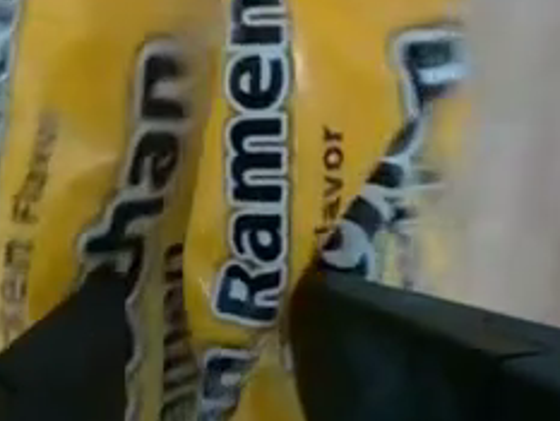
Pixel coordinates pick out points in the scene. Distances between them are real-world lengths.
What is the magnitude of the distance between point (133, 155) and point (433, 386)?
44 millimetres

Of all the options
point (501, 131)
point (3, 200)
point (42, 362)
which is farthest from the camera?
point (501, 131)

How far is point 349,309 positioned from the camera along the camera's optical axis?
0.089 m

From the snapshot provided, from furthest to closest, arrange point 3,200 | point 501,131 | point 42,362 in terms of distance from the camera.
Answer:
point 501,131, point 3,200, point 42,362

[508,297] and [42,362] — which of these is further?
[508,297]

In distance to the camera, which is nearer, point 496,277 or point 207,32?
point 207,32

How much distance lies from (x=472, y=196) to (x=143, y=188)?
0.139 m

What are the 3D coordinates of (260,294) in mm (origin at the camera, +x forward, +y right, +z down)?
(96, -3, 10)

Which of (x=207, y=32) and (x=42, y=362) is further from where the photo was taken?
(x=207, y=32)

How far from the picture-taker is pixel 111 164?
9.4 cm

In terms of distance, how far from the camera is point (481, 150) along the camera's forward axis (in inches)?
8.53

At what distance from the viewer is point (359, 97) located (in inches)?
3.81

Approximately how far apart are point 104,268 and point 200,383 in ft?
0.063

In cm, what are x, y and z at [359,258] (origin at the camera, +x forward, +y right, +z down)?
(10.0, 0.9, 0.6)

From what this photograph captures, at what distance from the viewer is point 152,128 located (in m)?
0.096

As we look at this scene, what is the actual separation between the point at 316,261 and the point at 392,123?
1.9 centimetres

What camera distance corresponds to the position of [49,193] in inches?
3.67

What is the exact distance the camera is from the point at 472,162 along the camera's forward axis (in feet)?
0.712

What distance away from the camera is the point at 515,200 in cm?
22.1

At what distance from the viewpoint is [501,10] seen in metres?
0.209

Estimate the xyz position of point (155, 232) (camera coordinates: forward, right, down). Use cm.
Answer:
(9.9, -1.6, 0.3)

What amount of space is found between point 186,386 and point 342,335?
24 mm

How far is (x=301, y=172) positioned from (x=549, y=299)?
15.2 centimetres
